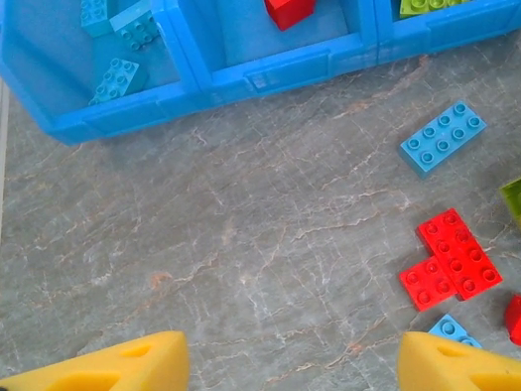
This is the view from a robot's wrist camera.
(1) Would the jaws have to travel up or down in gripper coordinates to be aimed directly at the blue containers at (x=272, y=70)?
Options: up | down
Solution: up
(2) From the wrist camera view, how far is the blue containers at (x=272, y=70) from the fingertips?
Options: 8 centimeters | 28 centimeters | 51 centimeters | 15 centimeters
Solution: 28 centimeters
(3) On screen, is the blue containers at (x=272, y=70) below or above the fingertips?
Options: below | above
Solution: above
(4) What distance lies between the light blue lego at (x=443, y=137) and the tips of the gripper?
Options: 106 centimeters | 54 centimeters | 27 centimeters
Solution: 27 centimeters
